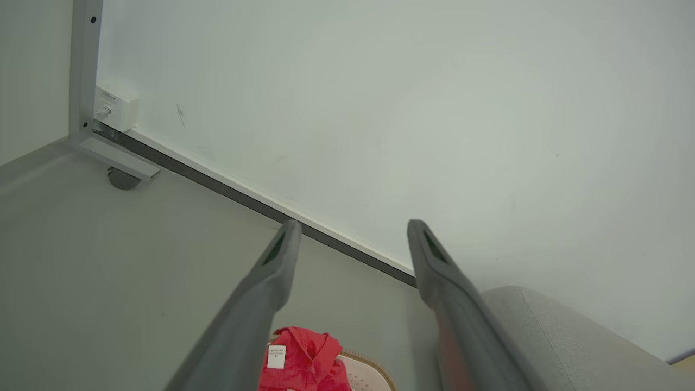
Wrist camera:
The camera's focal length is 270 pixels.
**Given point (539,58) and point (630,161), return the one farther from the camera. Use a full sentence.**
Measured from the camera, the farther of point (539,58) and point (630,161) is point (630,161).

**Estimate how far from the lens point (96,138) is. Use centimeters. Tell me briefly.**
The depth of point (96,138) is 58.8cm.

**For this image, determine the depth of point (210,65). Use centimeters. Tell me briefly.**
The depth at point (210,65) is 59.6cm.

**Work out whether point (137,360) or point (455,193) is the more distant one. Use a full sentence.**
Out of point (137,360) and point (455,193), the one further from the camera is point (455,193).

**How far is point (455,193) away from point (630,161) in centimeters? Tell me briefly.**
The estimated distance from point (630,161) to point (455,193) is 45.1cm.

